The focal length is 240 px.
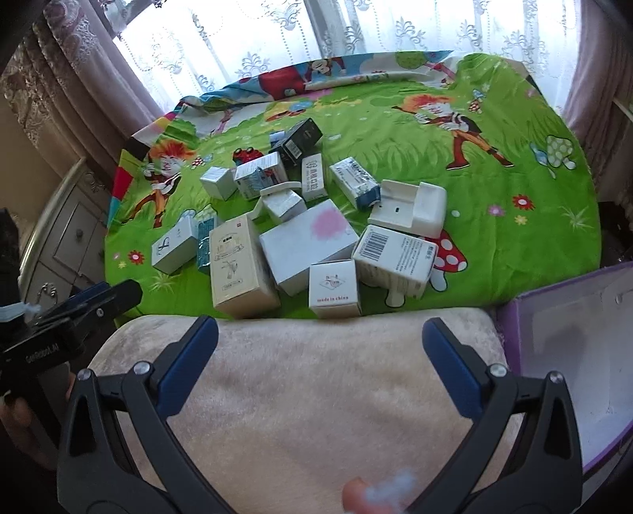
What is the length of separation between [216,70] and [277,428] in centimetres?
87.9

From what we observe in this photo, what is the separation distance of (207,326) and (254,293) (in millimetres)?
113

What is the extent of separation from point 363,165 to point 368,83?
13.30 inches

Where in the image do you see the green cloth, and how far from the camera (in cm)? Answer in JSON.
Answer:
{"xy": [494, 157], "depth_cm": 27.5}

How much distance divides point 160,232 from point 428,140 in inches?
18.91

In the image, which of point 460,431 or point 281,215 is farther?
point 281,215

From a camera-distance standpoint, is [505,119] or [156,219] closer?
[505,119]

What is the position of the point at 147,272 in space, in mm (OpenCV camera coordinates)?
(-285, 43, 330)

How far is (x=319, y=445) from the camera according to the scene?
0.304 feet

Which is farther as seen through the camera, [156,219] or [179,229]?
[156,219]

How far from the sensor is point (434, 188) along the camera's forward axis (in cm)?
24.4

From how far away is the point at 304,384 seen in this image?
0.425 ft

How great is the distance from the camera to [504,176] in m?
0.255

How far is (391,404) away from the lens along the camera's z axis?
10.7 cm

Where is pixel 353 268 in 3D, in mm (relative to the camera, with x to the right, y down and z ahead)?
(28, 18, 202)

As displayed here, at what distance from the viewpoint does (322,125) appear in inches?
16.20

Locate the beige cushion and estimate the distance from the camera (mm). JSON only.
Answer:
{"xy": [296, 375], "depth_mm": 136}

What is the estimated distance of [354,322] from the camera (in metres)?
0.186

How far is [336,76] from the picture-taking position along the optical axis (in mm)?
515
